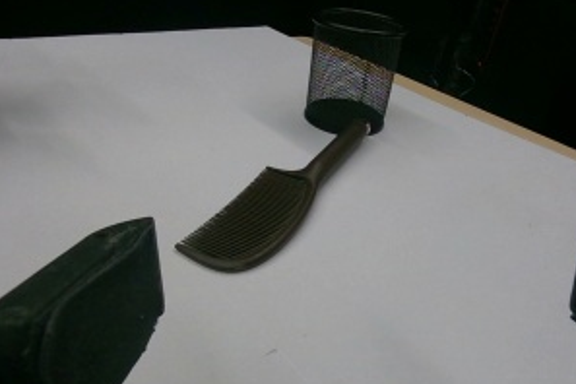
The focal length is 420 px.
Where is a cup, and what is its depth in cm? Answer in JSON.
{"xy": [355, 35], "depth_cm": 35.2}
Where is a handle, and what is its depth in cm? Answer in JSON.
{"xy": [348, 140], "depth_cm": 35.9}
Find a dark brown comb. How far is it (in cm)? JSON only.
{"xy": [245, 233], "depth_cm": 26.0}
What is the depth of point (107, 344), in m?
0.067
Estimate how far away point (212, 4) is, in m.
0.968
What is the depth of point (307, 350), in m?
0.205
